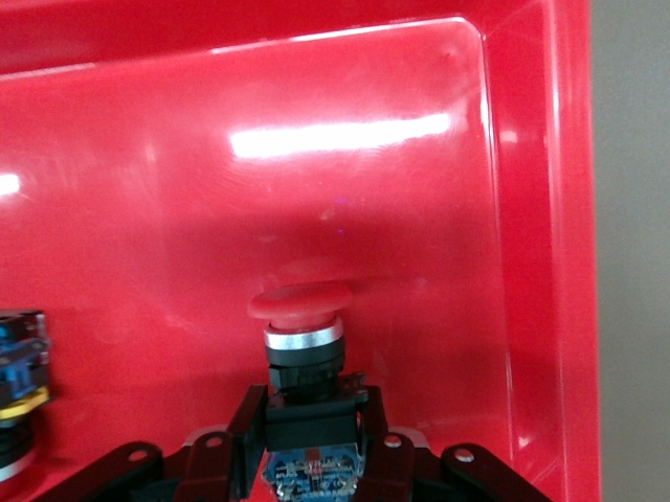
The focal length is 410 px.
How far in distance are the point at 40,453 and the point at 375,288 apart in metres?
0.178

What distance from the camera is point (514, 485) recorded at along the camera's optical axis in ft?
0.315

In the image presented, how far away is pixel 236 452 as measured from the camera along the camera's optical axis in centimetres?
11.6

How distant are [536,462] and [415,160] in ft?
0.454

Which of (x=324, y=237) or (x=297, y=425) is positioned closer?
(x=297, y=425)

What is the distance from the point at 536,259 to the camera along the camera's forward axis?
0.509 ft

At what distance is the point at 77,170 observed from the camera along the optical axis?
0.169 m

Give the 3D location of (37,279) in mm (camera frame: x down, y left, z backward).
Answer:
(11, 133, -177)

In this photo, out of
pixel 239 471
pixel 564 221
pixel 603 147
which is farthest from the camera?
pixel 603 147

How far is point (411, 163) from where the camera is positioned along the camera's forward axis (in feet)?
0.542

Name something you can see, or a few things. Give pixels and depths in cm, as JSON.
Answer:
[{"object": "red button", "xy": [300, 315], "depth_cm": 14.3}]

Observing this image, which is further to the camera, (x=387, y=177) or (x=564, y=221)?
(x=387, y=177)

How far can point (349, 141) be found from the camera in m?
0.165

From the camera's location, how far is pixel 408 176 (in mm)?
166

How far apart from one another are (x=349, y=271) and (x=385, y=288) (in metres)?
0.017

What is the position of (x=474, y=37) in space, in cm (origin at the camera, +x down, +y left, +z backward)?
(-8.5, -5.3, -15.7)

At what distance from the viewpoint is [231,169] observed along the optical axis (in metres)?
0.167

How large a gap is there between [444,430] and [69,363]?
0.174 meters
